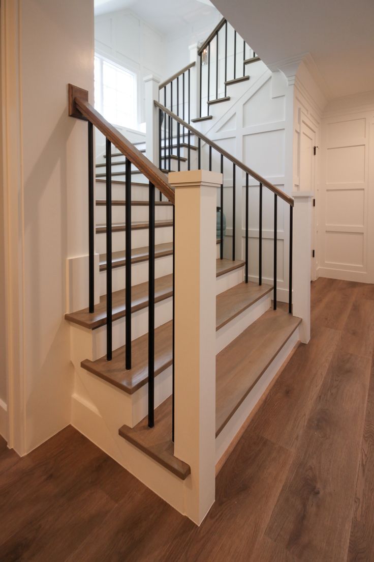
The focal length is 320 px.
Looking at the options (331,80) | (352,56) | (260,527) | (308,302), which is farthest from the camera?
(331,80)

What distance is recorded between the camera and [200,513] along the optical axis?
3.45 ft

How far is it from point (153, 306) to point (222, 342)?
833 mm

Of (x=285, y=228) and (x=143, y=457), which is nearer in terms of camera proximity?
(x=143, y=457)

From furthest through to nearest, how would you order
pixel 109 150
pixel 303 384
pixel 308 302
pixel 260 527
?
pixel 308 302 > pixel 303 384 > pixel 109 150 > pixel 260 527

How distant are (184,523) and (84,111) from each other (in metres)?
1.56

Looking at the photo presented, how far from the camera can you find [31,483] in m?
1.21

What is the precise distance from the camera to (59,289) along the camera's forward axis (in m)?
1.39

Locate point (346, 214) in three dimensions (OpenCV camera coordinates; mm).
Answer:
(2149, -892, 4340)

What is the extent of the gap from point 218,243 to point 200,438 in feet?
7.20

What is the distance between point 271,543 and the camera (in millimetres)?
993

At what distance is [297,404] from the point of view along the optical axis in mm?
1695

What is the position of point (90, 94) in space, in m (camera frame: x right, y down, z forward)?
(-0.42, -0.82, 1.42)

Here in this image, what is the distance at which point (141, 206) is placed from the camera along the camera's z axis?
256cm

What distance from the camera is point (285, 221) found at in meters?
3.17

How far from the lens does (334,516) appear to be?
108 centimetres

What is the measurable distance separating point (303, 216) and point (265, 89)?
5.48 feet

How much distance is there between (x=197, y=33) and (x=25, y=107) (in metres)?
5.74

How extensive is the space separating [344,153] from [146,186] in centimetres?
291

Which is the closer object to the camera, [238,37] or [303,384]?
[303,384]

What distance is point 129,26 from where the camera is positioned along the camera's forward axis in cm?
521

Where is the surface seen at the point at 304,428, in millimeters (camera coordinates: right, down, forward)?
(551, 692, 1520)

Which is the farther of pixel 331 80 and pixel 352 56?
pixel 331 80
